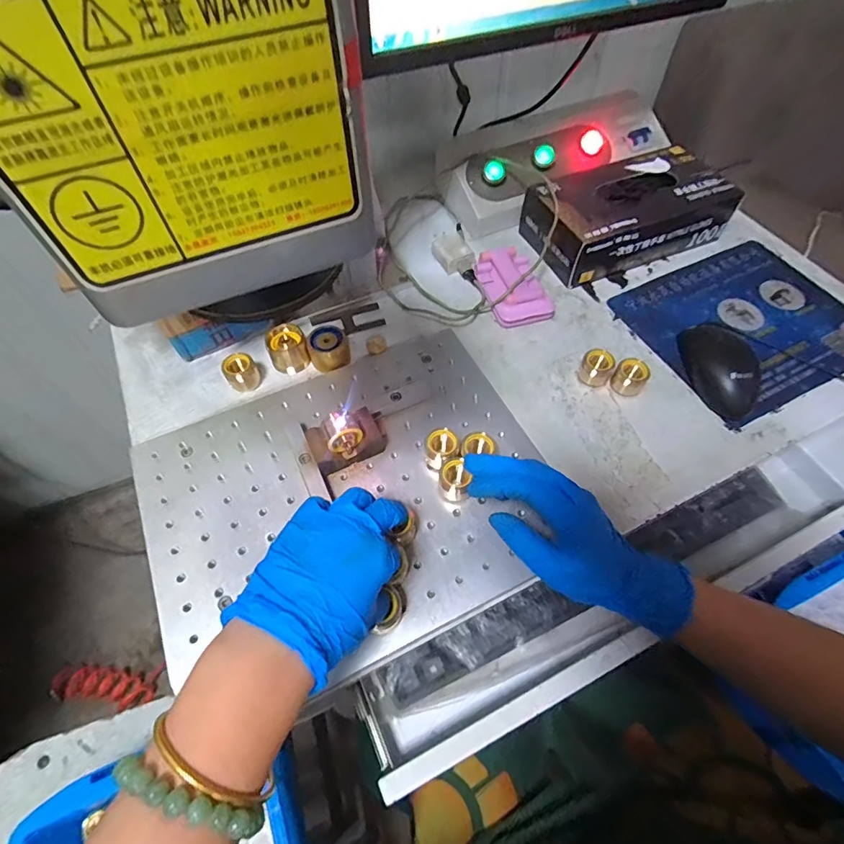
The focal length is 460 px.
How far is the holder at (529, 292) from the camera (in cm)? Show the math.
Endpoints: (496, 248), (532, 324)
True size ~ 9.7 cm
Size in the image = sqrt((532 - 496)**2 + (324 - 248)**2) = 84 px
Depth = focal length * true size / size in the image = 460 * 9.7 / 84 = 53.1 cm
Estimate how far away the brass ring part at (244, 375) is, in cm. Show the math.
Endpoints: (229, 354), (254, 390)
True size ~ 4.4 cm
Size in the image = sqrt((254 - 229)**2 + (390 - 354)**2) = 44 px
Depth = focal length * true size / size in the image = 460 * 4.4 / 44 = 46.0 cm
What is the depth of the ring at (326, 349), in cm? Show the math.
Endpoints: (329, 324), (329, 372)
True size ~ 5.0 cm
Size in the image = 372 - 324 = 48 px
Depth = focal length * true size / size in the image = 460 * 5.0 / 48 = 47.9 cm
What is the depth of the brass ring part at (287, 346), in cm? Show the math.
Endpoints: (280, 324), (296, 373)
True size ~ 5.3 cm
Size in the image = sqrt((296 - 280)**2 + (373 - 324)**2) = 52 px
Depth = focal length * true size / size in the image = 460 * 5.3 / 52 = 46.9 cm
